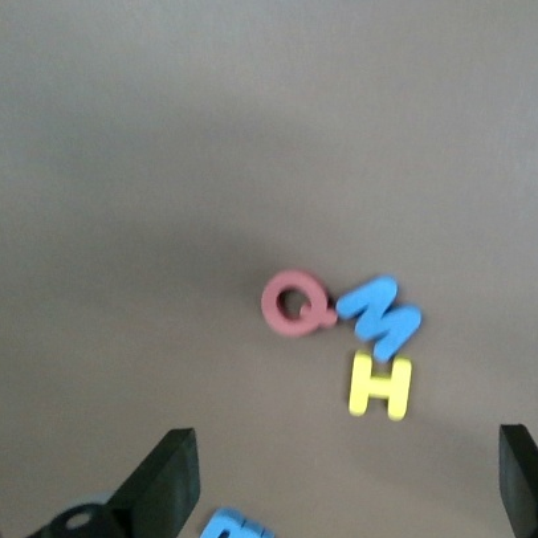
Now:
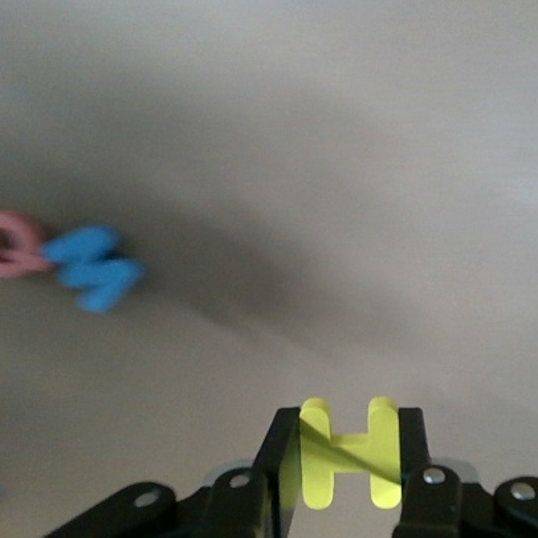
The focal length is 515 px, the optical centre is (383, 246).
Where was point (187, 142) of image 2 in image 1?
[467, 191]
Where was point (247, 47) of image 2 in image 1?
[524, 97]
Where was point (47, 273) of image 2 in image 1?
[328, 327]
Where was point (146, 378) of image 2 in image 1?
[423, 418]
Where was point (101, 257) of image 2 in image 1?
[389, 307]
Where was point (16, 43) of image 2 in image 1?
[301, 112]
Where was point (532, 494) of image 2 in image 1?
on the gripper
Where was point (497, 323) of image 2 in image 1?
out of view
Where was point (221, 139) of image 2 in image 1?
[500, 186]
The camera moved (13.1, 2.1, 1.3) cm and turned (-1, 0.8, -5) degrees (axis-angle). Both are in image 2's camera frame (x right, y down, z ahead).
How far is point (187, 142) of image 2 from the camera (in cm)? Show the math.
In image 1: (467, 191)
Lens distortion: small
Without the rotation = (467, 191) rotated by (1, -0.8, 5) degrees = (465, 189)
Disparity in x = 465 - 187 = 278 px
Pixels from centre = 465 - 383 = 82 px
Depth = (focal length * move right - pixels from centre * move ahead) / disparity = (515 * 13.1 - 82 * 1.3) / 278 = (6746.5 - 106.6) / 278 = 6639.9 / 278 = 23.9 cm
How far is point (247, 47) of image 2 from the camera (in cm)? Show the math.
In image 1: (524, 97)
Lens distortion: small
Without the rotation = (524, 97) rotated by (1, -0.8, 5) degrees = (530, 100)
Disparity in x = 530 - 247 = 283 px
Pixels from centre = 530 - 383 = 147 px
Depth = (focal length * move right - pixels from centre * move ahead) / disparity = (515 * 13.1 - 147 * 1.3) / 283 = (6746.5 - 191.1) / 283 = 6555.4 / 283 = 23.2 cm
